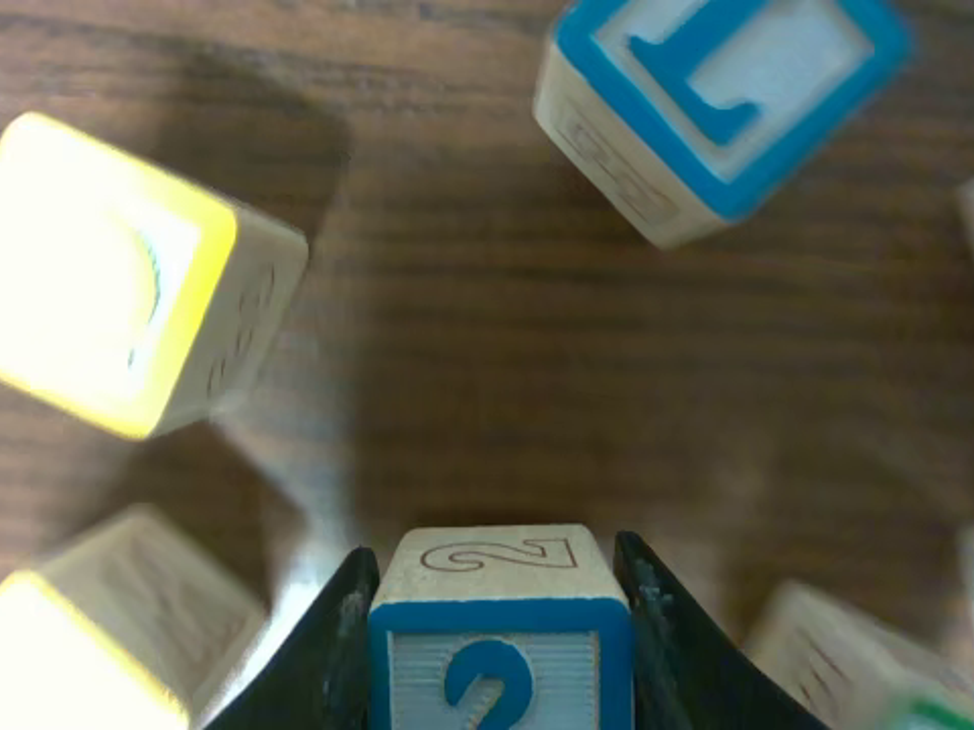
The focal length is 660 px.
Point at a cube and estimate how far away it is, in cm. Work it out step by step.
Location: (500, 635)
Opposite edges: (370, 627), (630, 627)
Size in the image = 630 - 370 = 260 px
Real size ~ 2.8 cm
Distance = focal length * real size / size in the image = 660 * 2.8 / 260 = 7.1 cm
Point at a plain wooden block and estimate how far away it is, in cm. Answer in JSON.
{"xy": [861, 676], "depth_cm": 8.3}
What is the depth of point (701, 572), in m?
0.109
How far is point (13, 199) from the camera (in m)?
0.076
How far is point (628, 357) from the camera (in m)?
0.107
